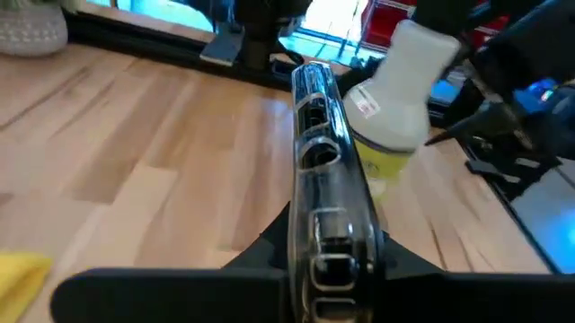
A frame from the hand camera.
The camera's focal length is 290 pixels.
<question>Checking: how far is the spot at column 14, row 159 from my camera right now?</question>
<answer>Roughly 10.0 in</answer>
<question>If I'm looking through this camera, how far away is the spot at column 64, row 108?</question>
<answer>Roughly 12.6 in</answer>
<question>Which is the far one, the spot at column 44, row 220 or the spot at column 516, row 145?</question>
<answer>The spot at column 516, row 145</answer>
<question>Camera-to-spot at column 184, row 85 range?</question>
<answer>Roughly 16.4 in</answer>
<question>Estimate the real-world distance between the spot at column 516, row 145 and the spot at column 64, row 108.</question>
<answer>Roughly 27.5 in</answer>
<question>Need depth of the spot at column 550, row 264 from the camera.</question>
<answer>Roughly 12.6 in</answer>
